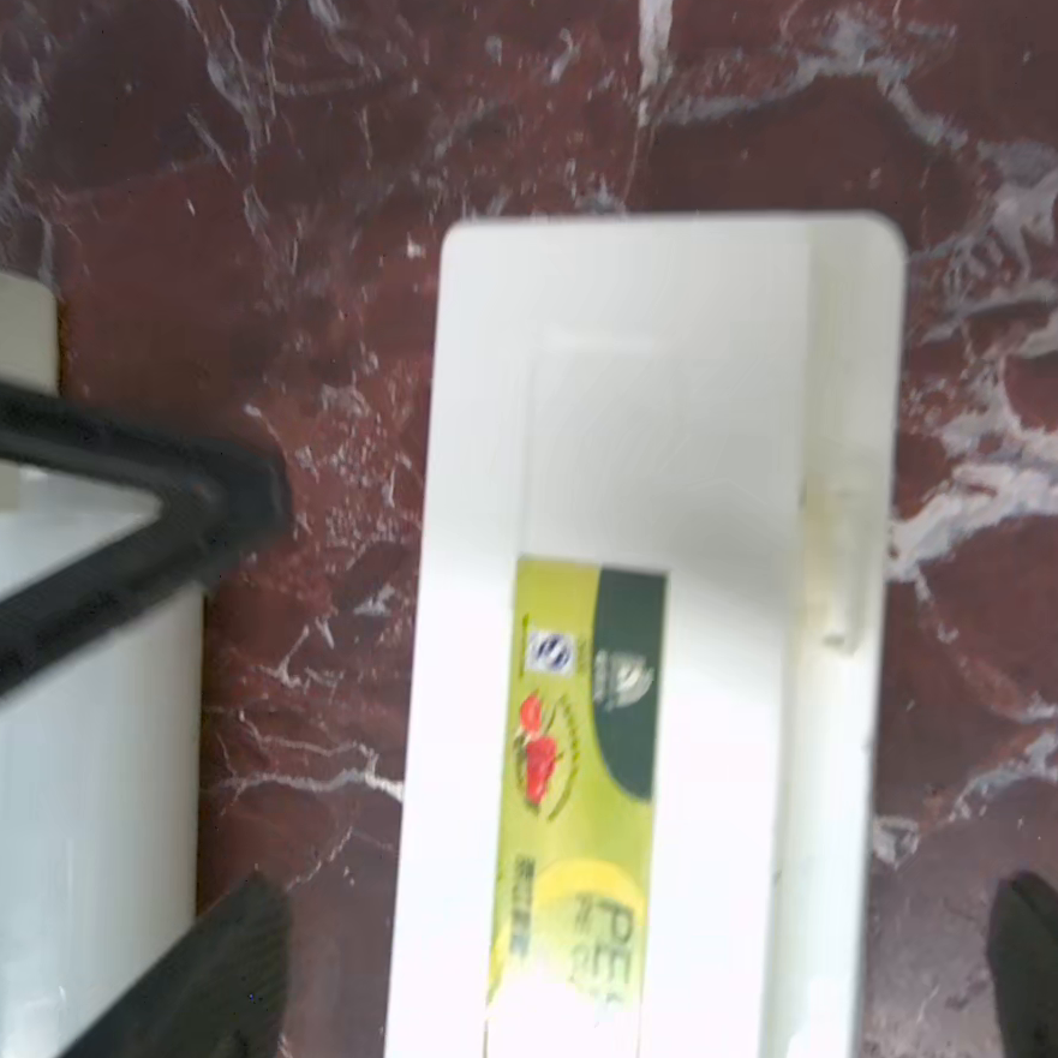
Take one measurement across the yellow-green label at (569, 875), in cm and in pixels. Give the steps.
Real span ≈ 3.0 cm
Edge pixels: (498, 871), (649, 880)
Span in pixels = √((649 - 498)² + (880 - 871)²) = 151 px
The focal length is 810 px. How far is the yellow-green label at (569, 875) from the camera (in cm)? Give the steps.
Distance from the camera = focal length · real span / span in pixels = 810 · 3.0 / 151 = 16.1 cm
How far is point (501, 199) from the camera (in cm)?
26.4
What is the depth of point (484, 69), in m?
0.268
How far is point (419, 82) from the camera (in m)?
0.276
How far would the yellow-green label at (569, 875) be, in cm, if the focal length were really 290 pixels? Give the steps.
Distance from the camera = focal length · real span / span in pixels = 290 · 3.0 / 151 = 5.8 cm
